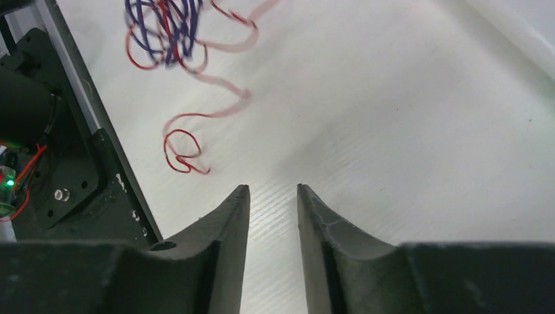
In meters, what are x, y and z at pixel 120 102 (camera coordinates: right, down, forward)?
(-0.135, -0.047, 0.249)

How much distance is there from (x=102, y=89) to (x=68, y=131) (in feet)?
0.15

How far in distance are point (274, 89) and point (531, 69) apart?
0.15m

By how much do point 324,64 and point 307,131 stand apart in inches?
1.90

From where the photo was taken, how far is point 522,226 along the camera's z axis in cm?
14.8

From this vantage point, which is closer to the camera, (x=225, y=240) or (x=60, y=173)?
(x=225, y=240)

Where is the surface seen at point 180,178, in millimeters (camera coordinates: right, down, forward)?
(-72, 15, 216)

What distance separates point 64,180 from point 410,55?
0.906 feet

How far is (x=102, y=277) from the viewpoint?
3.2 cm

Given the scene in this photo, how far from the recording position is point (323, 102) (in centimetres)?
19.3

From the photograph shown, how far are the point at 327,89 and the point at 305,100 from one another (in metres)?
0.02

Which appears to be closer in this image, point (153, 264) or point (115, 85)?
point (153, 264)

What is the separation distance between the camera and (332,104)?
0.19 meters

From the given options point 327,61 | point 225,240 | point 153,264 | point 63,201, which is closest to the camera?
point 153,264

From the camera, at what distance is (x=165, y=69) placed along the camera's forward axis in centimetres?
24.0

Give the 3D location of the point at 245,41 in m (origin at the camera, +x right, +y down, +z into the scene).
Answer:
(-0.024, -0.087, 0.221)

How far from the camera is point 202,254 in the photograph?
0.06 meters

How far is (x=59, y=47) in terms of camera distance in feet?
0.93

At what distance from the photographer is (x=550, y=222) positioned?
0.477 feet

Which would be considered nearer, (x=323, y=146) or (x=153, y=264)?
(x=153, y=264)

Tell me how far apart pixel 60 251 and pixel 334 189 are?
0.16 metres

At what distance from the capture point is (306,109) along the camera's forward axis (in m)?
0.20

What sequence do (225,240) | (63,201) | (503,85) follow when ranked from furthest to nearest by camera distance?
(63,201)
(503,85)
(225,240)
